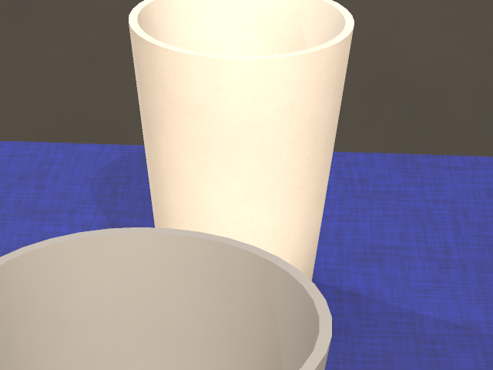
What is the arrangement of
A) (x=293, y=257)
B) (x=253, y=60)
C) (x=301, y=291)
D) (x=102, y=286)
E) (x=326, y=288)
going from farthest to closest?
1. (x=326, y=288)
2. (x=293, y=257)
3. (x=253, y=60)
4. (x=102, y=286)
5. (x=301, y=291)

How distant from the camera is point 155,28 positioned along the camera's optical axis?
0.521 m

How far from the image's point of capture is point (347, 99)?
93.8cm

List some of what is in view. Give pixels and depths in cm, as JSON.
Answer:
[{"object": "cup", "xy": [242, 116], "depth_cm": 47.9}]

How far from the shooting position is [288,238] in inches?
20.10

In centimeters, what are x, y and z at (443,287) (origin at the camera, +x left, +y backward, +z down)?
(-7.4, -55.9, 3.9)

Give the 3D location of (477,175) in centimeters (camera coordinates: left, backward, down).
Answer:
(-10.1, -64.9, -0.4)

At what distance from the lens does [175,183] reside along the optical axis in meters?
0.502

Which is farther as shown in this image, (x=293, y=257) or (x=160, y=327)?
(x=293, y=257)

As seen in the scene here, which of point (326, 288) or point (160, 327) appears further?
point (326, 288)

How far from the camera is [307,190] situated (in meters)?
0.506

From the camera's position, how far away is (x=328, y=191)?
2.072ft

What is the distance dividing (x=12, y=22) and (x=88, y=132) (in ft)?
0.283

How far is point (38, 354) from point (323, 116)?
15.3 centimetres

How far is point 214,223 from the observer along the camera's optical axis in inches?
19.77

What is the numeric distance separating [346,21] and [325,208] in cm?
13.3

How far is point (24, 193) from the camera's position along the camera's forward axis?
62.4cm

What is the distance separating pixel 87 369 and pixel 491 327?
192 mm
